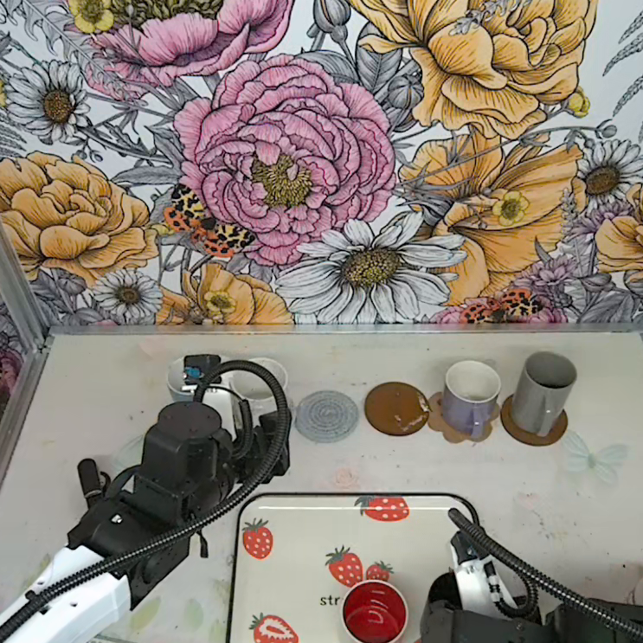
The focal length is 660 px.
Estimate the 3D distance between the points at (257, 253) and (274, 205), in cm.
10.3
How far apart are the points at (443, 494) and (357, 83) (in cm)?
61.4
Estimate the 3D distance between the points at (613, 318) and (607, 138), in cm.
39.9
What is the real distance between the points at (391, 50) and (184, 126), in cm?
32.0
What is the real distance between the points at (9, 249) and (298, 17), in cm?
62.6
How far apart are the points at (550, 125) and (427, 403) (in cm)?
47.2
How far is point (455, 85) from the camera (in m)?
0.945
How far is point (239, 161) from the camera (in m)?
1.030
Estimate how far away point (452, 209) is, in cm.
109.4
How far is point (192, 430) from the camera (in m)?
0.575
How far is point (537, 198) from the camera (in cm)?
108.4
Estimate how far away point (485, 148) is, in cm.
101.8
